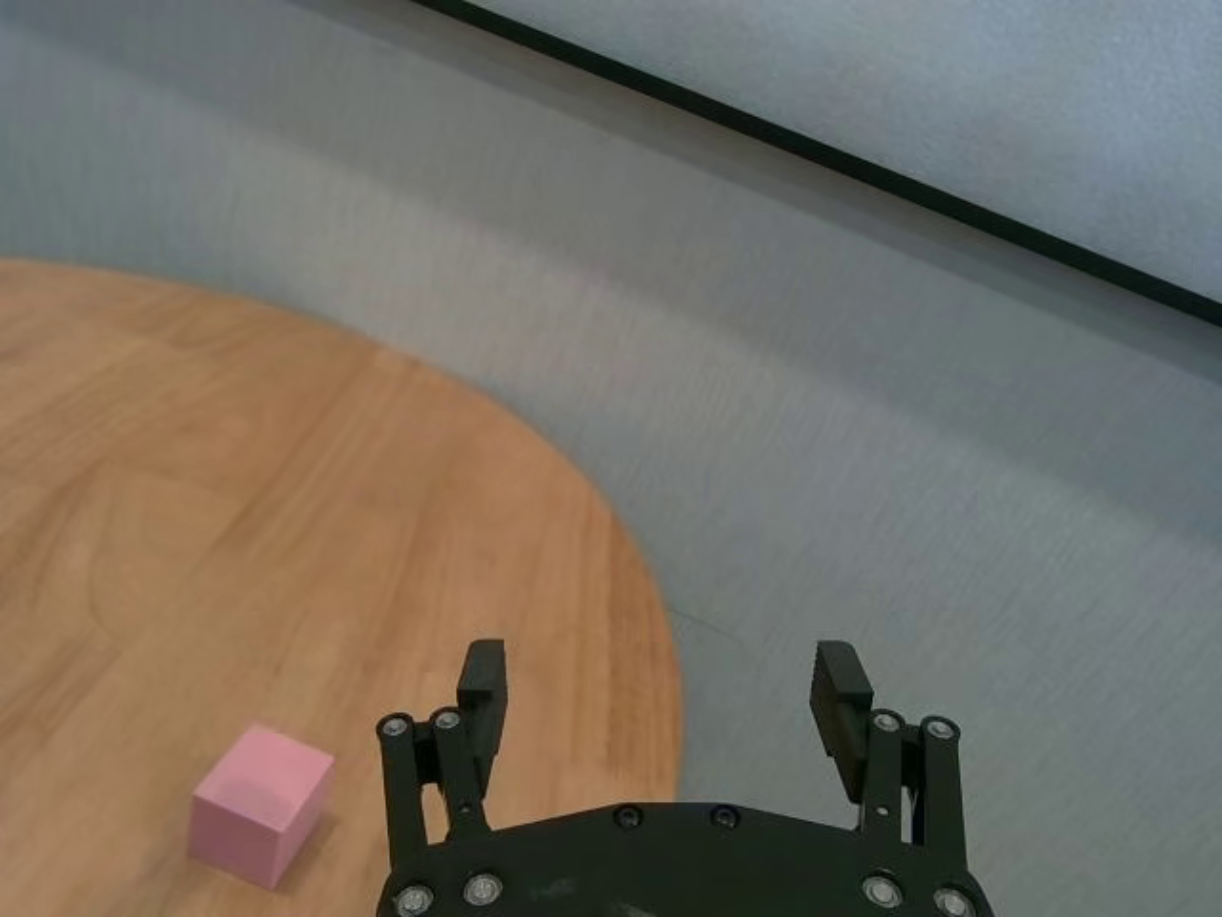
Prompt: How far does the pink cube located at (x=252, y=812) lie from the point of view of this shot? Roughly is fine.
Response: 222 mm

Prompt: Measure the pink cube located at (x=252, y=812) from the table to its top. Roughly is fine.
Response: 31 mm

